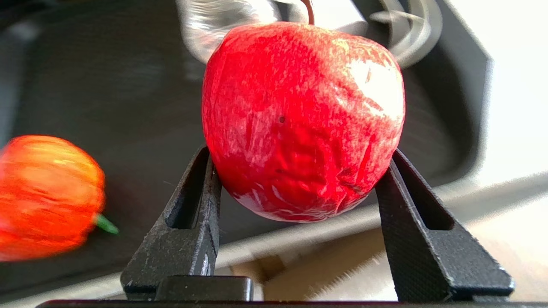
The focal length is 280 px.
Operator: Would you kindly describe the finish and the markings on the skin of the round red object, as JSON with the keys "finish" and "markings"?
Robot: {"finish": "glossy", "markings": "pale streaks"}
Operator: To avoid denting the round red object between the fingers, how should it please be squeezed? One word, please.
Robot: Gently
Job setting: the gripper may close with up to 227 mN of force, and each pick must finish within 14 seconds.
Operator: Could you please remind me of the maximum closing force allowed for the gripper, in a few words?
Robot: Up to 227 mN
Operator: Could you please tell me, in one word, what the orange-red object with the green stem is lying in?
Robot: Tray
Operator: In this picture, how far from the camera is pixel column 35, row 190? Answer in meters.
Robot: Approximately 0.152 meters.
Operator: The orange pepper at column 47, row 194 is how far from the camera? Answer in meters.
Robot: Approximately 0.155 meters.
